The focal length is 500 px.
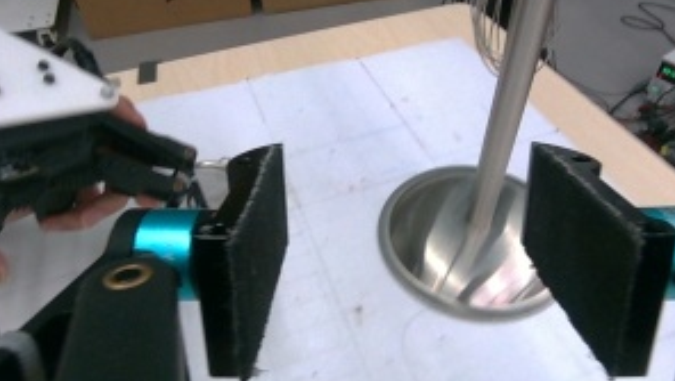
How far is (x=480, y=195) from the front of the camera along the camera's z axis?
34.6 centimetres

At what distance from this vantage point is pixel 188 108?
1.659ft

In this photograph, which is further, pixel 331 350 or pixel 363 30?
pixel 363 30

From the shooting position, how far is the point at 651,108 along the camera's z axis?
1.41m

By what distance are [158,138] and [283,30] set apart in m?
1.65

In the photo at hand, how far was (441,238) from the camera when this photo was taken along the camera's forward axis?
0.37 m

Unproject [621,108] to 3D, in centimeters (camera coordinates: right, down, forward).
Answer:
(86.9, -25.1, 146.6)

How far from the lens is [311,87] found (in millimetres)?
523

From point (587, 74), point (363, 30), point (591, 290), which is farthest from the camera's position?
point (587, 74)

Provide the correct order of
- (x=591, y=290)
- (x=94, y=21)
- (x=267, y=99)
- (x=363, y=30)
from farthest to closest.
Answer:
(x=94, y=21) > (x=363, y=30) > (x=267, y=99) > (x=591, y=290)

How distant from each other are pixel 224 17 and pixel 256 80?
151.3cm

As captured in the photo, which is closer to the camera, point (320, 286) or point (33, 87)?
point (33, 87)

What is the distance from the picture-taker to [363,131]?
0.47 meters

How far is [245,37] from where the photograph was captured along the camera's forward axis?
5.941ft

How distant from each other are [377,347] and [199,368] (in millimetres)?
112

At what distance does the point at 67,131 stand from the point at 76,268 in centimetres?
15.9

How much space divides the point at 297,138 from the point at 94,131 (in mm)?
220

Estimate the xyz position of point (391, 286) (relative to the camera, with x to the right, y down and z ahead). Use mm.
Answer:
(38, 67, 353)

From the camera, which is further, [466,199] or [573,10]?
[573,10]

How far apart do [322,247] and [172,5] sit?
1713 mm

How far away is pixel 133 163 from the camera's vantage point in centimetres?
27.8

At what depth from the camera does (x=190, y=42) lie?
5.887ft

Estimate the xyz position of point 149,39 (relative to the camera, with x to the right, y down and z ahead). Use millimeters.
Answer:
(-689, -554, 1810)
